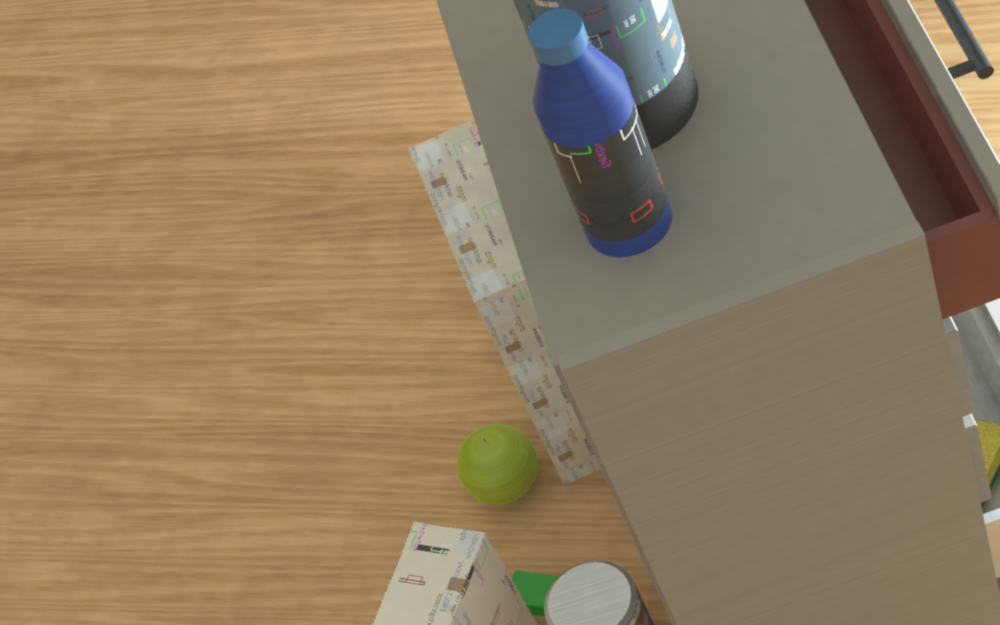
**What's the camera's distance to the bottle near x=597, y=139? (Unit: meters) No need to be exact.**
Roughly 1.1 meters from the viewpoint.

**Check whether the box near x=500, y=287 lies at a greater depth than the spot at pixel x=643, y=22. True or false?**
true

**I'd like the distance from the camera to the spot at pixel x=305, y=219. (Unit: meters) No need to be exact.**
2.1 meters from the camera.

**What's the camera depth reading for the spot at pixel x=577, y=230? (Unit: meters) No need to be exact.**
Its depth is about 1.2 meters.

